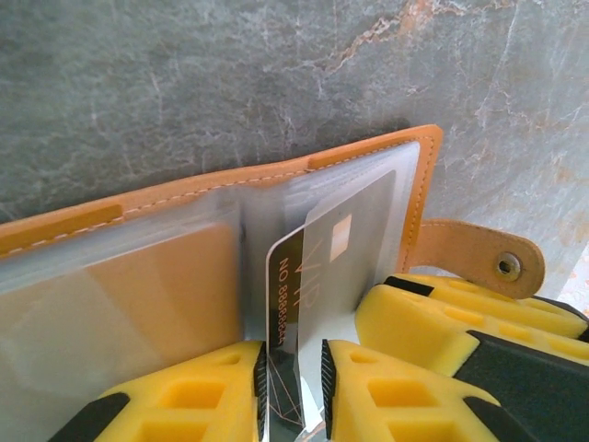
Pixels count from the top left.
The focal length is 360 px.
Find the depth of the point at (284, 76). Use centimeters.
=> 8.0 centimeters from the camera.
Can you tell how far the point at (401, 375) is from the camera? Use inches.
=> Looks like 2.8 inches.
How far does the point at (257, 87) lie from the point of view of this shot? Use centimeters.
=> It's 7.7 centimeters away.
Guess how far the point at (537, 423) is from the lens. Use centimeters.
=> The point at (537, 423) sits about 7.7 centimeters away.
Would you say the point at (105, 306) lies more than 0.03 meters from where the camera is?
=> Yes.
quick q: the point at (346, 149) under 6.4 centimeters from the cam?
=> No.
